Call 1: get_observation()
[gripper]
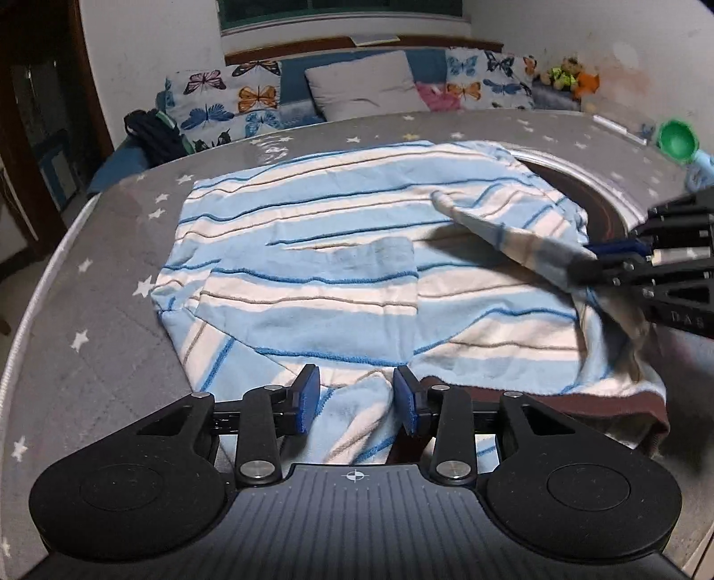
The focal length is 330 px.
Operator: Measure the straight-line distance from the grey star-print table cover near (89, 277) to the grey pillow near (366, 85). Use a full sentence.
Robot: Measured in 3D, the distance from the grey star-print table cover near (89, 277) to the grey pillow near (366, 85) is 175.5 centimeters.
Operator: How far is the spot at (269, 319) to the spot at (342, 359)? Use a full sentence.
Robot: A straight line from the spot at (269, 319) to the spot at (342, 359) would be 6.0 centimeters long.
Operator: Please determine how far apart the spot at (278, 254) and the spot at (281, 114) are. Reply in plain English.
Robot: Straight-line distance, the spot at (278, 254) to the spot at (281, 114): 165.4 centimeters.
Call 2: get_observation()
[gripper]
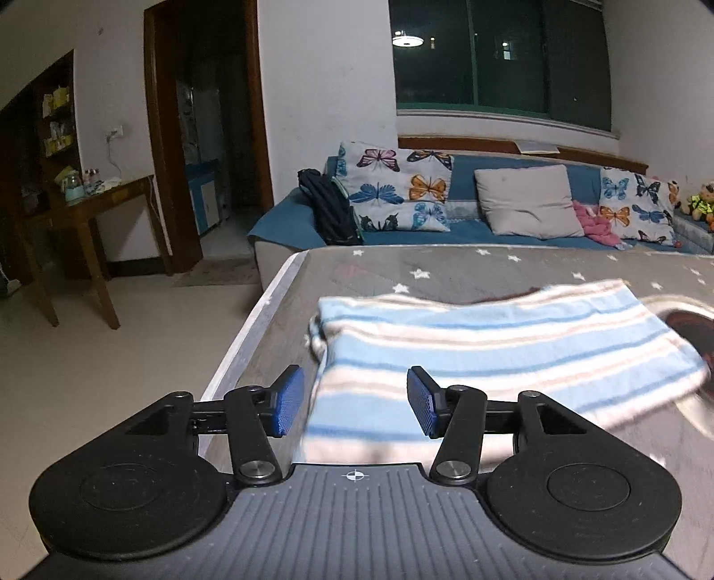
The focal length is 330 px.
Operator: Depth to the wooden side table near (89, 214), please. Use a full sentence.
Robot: Looking through the camera, the wooden side table near (89, 214) is about 135.5 centimeters away.
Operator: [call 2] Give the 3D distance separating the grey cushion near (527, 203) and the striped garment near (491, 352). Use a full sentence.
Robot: The actual distance between the grey cushion near (527, 203) and the striped garment near (491, 352) is close to 164.3 centimeters.
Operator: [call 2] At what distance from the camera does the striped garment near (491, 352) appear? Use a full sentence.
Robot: From the lens, the striped garment near (491, 352) is about 27.4 centimeters away.
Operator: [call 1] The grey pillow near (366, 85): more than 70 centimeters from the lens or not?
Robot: Yes
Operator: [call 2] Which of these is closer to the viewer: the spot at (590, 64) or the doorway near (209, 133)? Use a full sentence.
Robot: Of the spot at (590, 64) and the doorway near (209, 133), the one in front from the camera's view is the spot at (590, 64).
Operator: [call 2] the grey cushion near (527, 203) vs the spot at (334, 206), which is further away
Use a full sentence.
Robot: Of the grey cushion near (527, 203) and the spot at (334, 206), the camera is farther from the grey cushion near (527, 203).
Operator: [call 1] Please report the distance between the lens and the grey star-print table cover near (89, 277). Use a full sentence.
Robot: The estimated depth of the grey star-print table cover near (89, 277) from the camera is 27.5 centimeters.
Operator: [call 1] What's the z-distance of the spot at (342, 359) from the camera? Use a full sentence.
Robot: Relative to the camera, the spot at (342, 359) sits at a depth of 19.3 centimeters.
